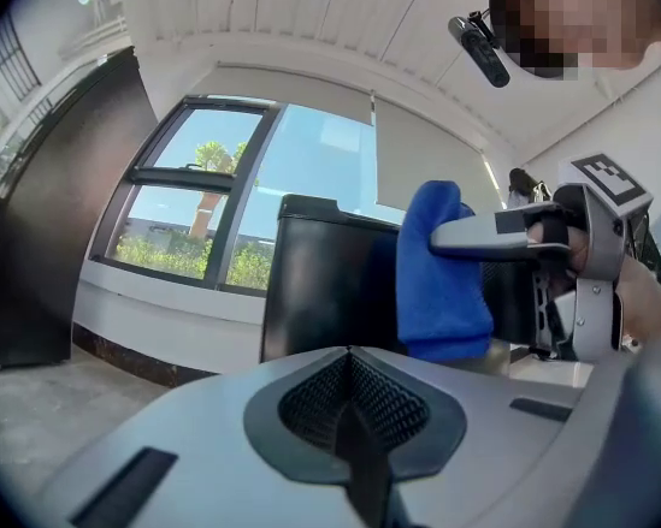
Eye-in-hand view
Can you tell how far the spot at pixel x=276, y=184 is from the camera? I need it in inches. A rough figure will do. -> 46in
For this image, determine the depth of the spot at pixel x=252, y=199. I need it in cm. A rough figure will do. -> 110cm
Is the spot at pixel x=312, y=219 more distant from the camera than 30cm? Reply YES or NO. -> NO
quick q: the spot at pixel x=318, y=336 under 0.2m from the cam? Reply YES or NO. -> YES
